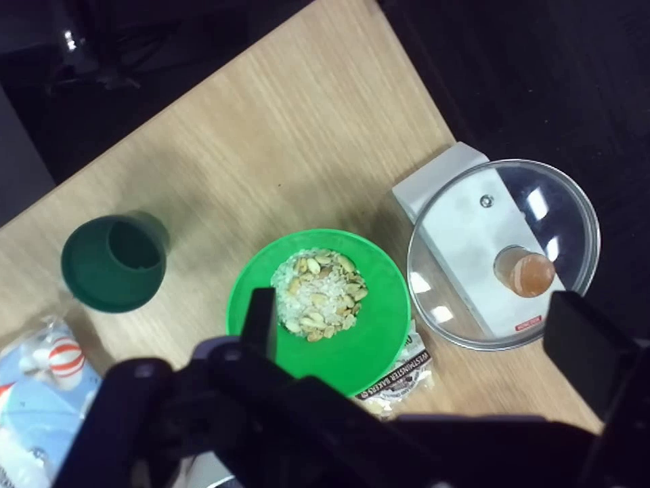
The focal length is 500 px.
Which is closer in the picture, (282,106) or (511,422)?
(511,422)

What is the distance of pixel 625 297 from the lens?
61.54 inches

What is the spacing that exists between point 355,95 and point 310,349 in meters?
0.244

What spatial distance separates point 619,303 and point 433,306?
1349 mm

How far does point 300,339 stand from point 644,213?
1415 millimetres

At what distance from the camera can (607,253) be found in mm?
1515

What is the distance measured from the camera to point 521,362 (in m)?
0.542

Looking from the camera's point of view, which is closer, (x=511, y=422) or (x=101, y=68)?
(x=511, y=422)

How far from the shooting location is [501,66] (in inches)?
52.40

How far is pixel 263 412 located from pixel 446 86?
1355 mm

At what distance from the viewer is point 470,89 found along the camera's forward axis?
4.383ft

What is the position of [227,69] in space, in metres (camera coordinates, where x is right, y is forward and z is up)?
(-0.085, 0.430, 0.151)

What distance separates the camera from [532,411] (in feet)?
1.835

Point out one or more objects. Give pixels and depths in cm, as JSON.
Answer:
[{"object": "apparent grain-and-nut mix", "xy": [320, 294], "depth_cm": 47.7}, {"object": "white box", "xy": [437, 172], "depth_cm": 44.5}]

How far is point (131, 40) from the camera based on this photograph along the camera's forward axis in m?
0.463

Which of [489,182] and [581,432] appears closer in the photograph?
[581,432]

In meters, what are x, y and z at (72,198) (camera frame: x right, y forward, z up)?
(-0.223, 0.436, 0.040)

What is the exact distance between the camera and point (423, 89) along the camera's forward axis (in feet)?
1.501
